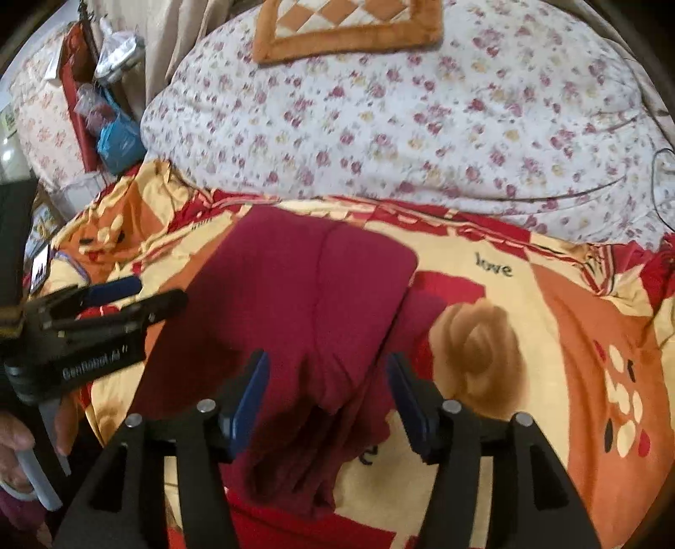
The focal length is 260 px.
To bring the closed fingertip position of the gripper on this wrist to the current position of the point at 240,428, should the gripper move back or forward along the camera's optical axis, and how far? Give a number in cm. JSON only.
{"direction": "back", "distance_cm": 5.8}

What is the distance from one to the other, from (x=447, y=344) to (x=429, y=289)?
0.240ft

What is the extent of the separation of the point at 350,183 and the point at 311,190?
0.079m

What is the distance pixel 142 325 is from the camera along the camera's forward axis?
11.2 centimetres

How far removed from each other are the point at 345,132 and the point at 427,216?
20.8 cm

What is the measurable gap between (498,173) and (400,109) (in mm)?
199

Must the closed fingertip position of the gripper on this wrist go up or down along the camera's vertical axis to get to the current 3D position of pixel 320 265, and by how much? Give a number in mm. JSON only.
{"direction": "up", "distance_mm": 54}

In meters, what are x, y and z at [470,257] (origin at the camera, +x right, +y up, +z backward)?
(0.179, 0.038, -0.285)

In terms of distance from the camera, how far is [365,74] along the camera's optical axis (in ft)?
1.168

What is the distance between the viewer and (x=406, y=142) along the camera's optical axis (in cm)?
36.3

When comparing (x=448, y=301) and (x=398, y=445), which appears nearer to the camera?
(x=398, y=445)

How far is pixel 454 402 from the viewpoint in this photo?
74 mm

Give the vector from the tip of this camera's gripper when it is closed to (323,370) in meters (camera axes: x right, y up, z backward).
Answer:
(-0.003, -0.014, -0.026)

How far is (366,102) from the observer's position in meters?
0.380

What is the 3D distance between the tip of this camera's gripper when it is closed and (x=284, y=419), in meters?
0.047

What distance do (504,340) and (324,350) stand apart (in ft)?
0.555

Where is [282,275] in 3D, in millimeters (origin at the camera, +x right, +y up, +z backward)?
(-34, 9, -197)

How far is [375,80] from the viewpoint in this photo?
35.7 centimetres

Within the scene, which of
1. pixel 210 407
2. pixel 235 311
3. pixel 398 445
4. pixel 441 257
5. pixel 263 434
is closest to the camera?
pixel 210 407

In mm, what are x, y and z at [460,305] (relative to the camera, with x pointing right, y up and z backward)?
(132, -17, -231)

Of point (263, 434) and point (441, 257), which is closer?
point (263, 434)

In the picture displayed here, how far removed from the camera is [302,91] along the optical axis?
1.340 ft

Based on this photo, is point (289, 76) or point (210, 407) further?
point (289, 76)

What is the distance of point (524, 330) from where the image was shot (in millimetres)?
196

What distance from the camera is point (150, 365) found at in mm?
169

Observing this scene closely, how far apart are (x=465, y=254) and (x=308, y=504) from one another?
30.9 cm

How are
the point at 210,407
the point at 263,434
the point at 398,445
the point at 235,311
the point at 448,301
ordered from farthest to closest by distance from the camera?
the point at 448,301
the point at 235,311
the point at 398,445
the point at 263,434
the point at 210,407
